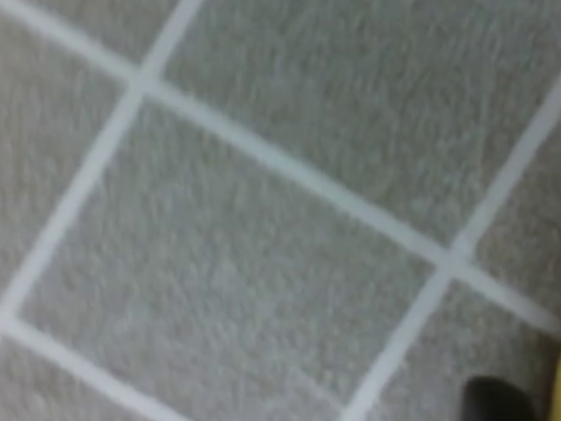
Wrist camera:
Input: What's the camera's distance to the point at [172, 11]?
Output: Roughly 11.4 centimeters from the viewpoint.
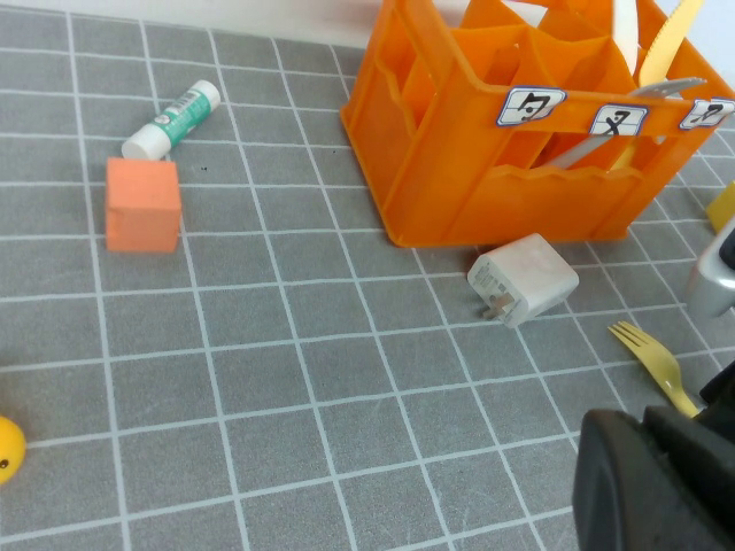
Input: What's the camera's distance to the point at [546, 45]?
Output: Roughly 41.6 centimeters from the viewpoint.
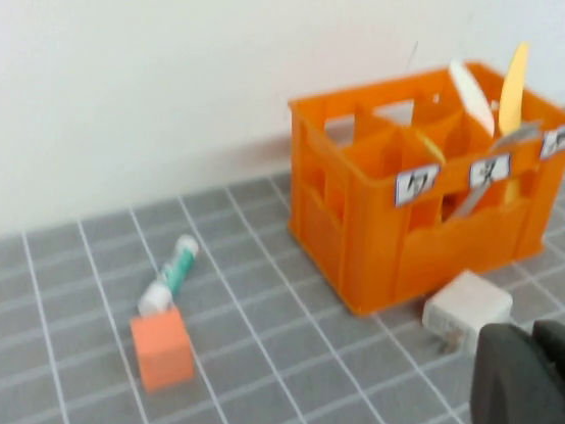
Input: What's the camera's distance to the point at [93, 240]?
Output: Roughly 55.0 centimeters from the viewpoint.
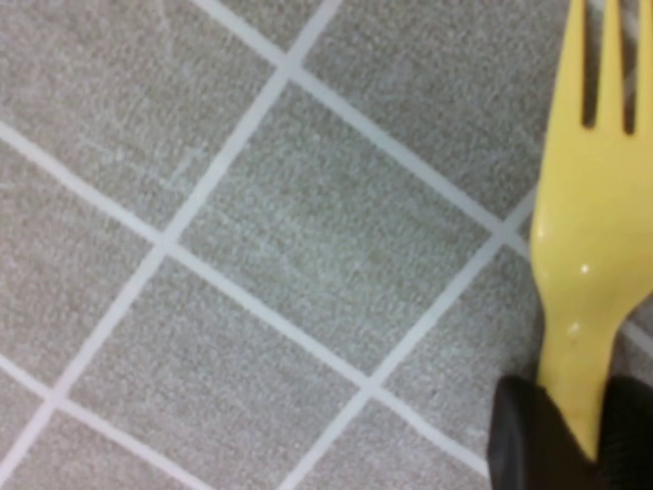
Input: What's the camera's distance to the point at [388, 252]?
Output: Roughly 12.9 centimeters from the viewpoint.
